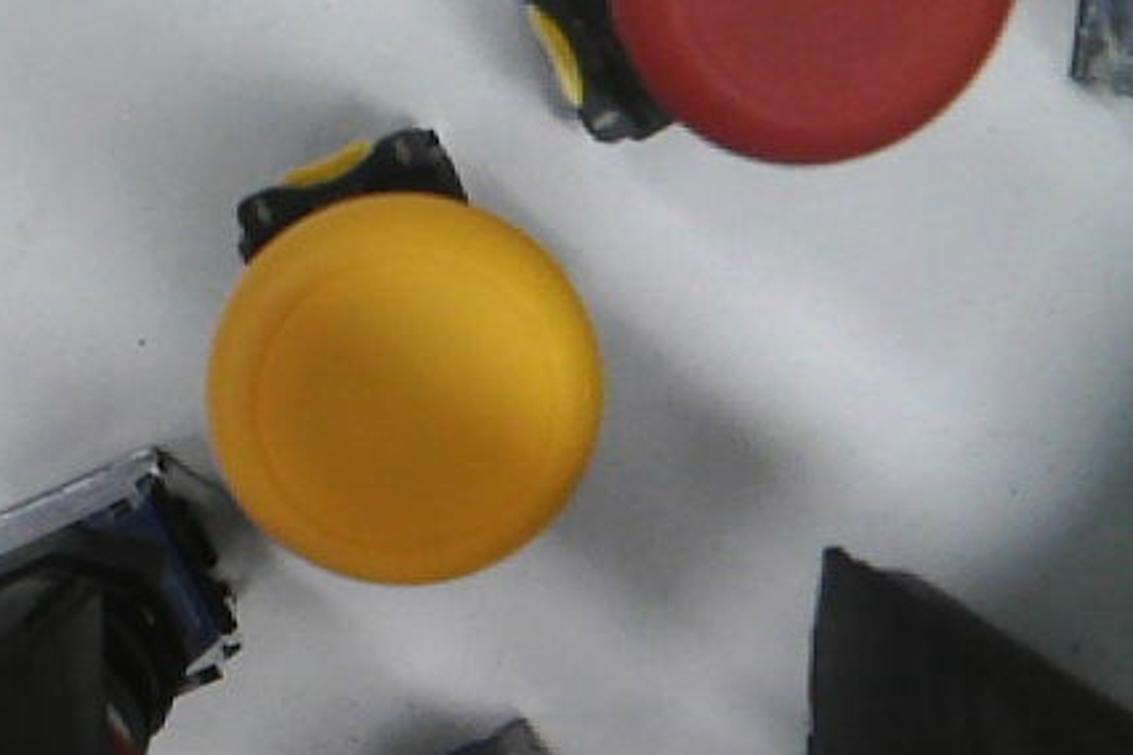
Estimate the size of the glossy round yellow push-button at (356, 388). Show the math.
True size ≈ 3.8 cm
Opposite edges: (208, 388), (599, 388)
Apparent size = 599 − 208 = 391 px
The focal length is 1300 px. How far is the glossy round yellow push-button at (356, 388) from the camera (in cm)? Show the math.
Distance = focal length × true size / apparent size = 1300 × 3.8 / 391 = 12.6 cm
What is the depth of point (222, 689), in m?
0.212
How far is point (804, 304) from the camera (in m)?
0.205
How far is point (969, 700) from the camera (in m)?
0.092
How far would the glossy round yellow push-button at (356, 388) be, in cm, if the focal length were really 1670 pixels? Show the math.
Distance = focal length × true size / apparent size = 1670 × 3.8 / 391 = 16.2 cm
